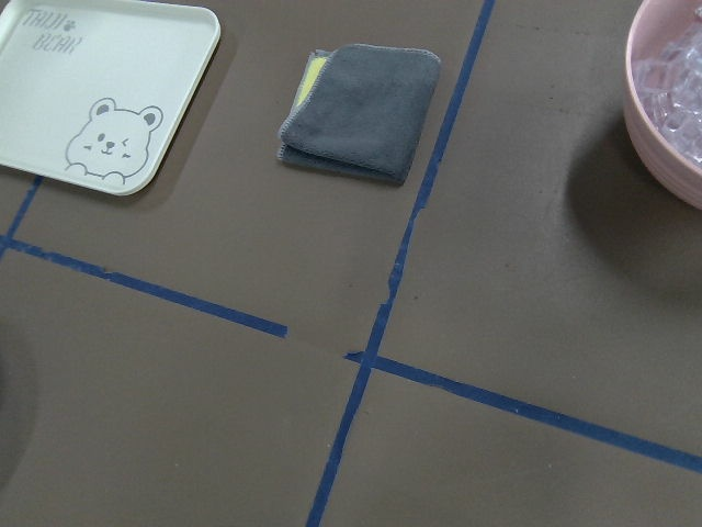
The distance between the camera and pixel <383, 402> comes out to 37.9 centimetres.
The distance between the camera and pixel <632, 377> comes out to 34.8 centimetres.
The distance between the camera and pixel <136, 60> comes out to 54.6 centimetres.
The distance between the camera and pixel <97, 224> comes out to 49.1 centimetres.
The distance between the camera and pixel <546, 325> comes out to 37.0 centimetres.
The distance between the camera and pixel <587, 270> comes out to 37.6 centimetres.
Along the camera's viewing axis, pixel <343, 100> is 45.5 centimetres out.
Pixel <546, 325> lies at a distance from pixel <587, 270> of about 5.2 centimetres.
